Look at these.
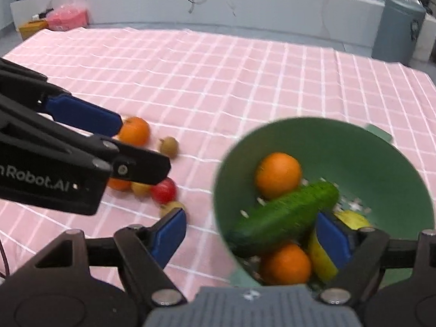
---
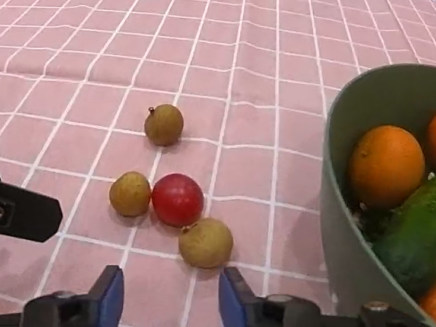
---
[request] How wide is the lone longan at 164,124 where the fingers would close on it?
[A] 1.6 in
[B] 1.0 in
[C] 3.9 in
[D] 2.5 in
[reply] [B] 1.0 in
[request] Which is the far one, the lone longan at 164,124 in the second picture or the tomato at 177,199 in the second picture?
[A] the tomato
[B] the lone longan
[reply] [B] the lone longan
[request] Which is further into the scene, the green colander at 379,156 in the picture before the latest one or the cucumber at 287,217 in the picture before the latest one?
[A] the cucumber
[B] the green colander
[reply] [B] the green colander
